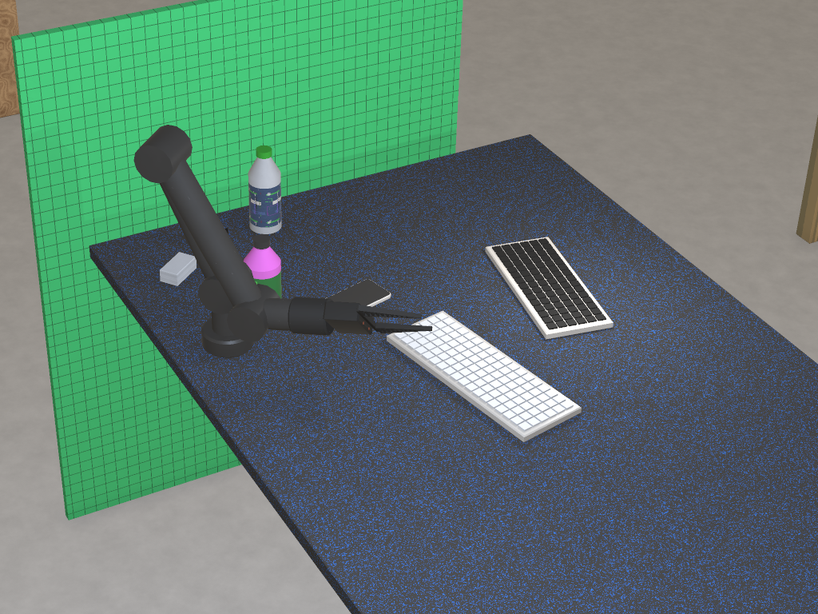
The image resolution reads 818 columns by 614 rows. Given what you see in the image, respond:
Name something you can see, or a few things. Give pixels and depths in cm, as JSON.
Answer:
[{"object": "keyboard", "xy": [548, 288], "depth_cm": 311.2}]

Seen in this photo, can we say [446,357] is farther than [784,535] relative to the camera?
Yes

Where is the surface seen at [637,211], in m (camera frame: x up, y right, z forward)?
(0.293, 0.703, 5.209)

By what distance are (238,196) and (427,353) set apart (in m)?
0.96

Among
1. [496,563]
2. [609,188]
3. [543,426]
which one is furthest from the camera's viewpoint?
[609,188]

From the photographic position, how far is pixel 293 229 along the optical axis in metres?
3.29

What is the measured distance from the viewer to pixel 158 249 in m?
3.22

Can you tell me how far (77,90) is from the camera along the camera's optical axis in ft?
11.16

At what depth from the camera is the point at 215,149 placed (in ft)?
11.95

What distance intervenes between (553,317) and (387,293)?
30.9 centimetres

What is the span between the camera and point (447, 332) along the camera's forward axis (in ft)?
9.80

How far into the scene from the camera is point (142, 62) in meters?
3.44

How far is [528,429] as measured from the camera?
9.090 ft

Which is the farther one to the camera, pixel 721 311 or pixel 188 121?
pixel 188 121

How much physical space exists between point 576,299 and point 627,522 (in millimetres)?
588

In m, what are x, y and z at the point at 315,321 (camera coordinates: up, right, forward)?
(-0.025, -0.155, 2.821)

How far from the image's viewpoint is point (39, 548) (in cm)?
389.0

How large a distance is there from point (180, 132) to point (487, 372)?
65.6cm
